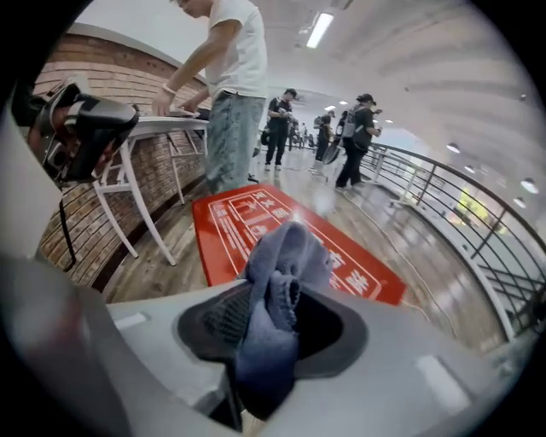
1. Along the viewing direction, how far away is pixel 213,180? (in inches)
23.6 in.
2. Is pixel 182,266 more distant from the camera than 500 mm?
Yes.
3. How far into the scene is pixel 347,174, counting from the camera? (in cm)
188.9 cm.
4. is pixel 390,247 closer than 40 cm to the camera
No.
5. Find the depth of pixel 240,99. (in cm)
41.4 cm.
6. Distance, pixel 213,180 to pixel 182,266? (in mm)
556 mm.
